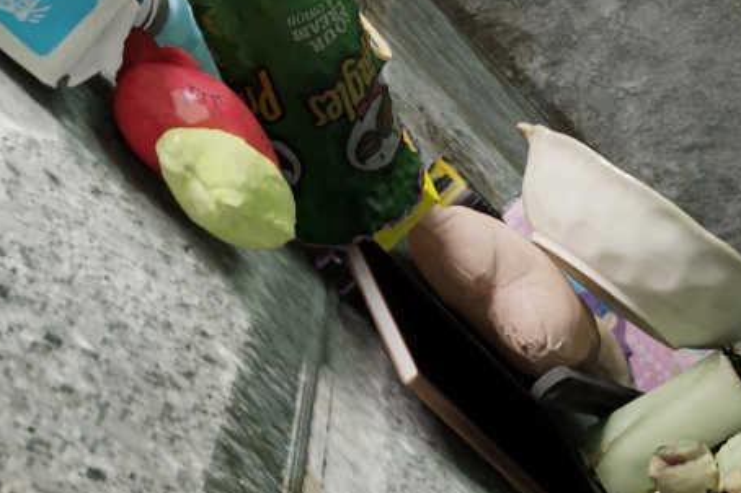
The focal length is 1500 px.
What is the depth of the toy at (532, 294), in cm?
95.6
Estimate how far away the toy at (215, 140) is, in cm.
63.0
